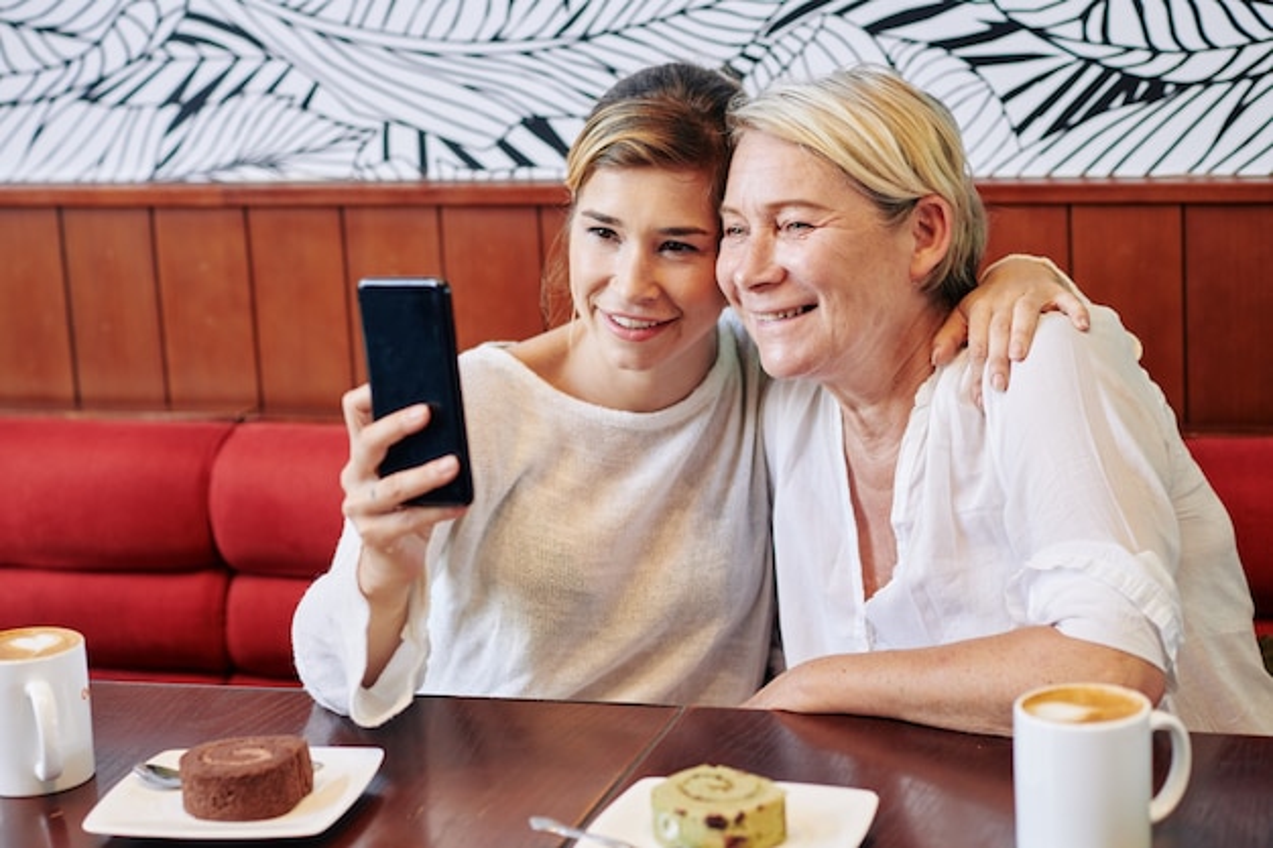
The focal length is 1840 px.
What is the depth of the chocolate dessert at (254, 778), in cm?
137.9
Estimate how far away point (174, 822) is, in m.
1.386
